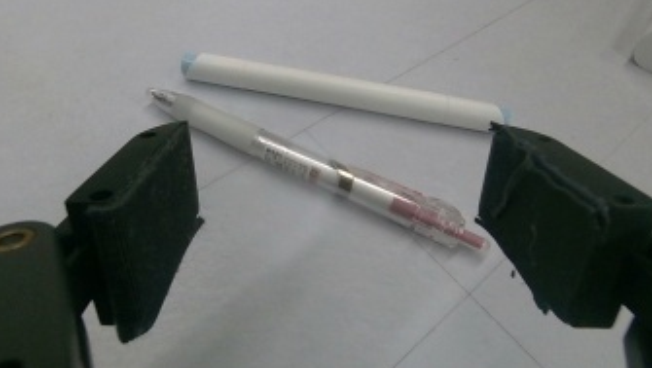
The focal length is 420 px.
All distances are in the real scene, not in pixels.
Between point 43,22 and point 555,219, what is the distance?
23.4 cm

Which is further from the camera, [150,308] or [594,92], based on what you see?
[594,92]

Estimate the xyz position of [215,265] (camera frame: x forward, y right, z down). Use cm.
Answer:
(14.5, -3.9, 2.8)

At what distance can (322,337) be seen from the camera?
0.136 m

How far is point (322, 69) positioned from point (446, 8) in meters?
0.091

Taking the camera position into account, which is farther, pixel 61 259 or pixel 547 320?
pixel 547 320

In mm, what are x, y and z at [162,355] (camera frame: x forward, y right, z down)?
(127, -50, 53)

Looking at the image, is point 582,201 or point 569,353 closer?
point 582,201

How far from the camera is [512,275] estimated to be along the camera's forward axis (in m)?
0.156

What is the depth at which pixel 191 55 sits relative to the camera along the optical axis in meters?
0.186

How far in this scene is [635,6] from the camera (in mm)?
266

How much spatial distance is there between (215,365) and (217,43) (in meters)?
0.149

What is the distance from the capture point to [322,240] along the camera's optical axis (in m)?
0.155

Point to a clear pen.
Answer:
[318, 170]

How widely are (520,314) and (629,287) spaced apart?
0.078 meters

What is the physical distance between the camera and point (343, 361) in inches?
5.23

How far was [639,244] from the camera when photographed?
7.5 cm

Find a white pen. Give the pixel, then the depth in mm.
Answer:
(341,90), 187 mm

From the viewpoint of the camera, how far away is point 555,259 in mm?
85
